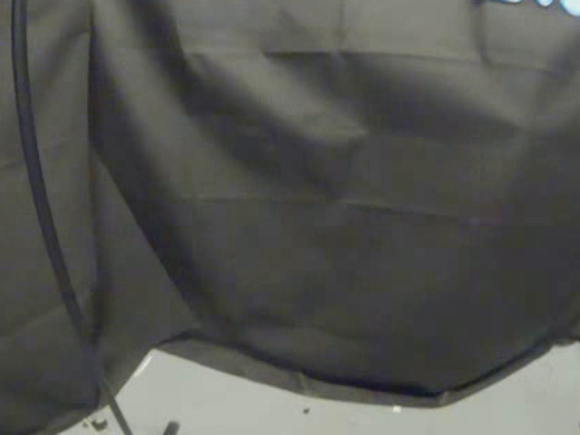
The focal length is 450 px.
**Question:** What distance separates the surface at <262, 82> from the camera, in cm? Number only.
**Answer:** 80.7

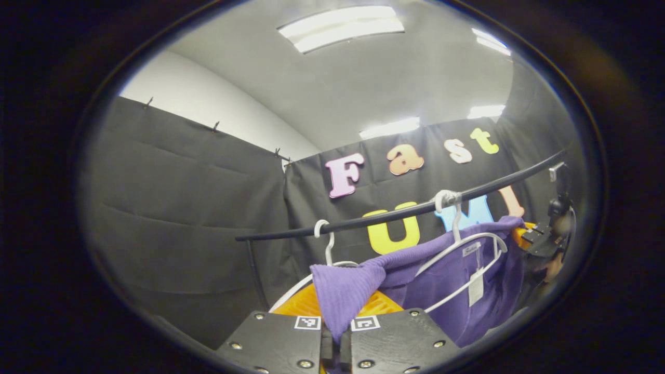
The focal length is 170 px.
**Question:** What distance separates the surface at <410, 108> from the camera, in cm? Number only.
**Answer:** 228.2

